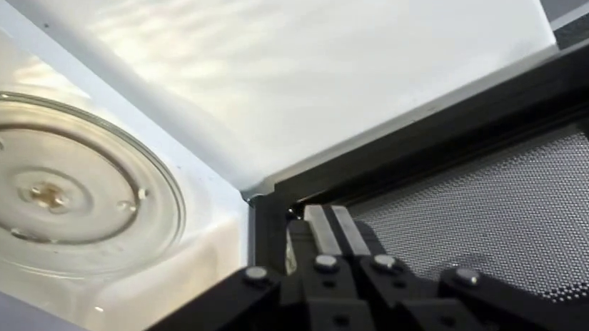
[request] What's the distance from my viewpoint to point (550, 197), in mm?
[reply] 370 millimeters
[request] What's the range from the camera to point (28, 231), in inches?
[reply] 18.9 inches
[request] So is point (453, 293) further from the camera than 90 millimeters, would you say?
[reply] Yes
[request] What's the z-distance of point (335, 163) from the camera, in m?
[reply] 0.467 meters
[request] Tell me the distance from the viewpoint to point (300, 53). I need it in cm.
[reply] 40.3 centimeters
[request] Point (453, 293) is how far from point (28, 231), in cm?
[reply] 48.2 centimeters
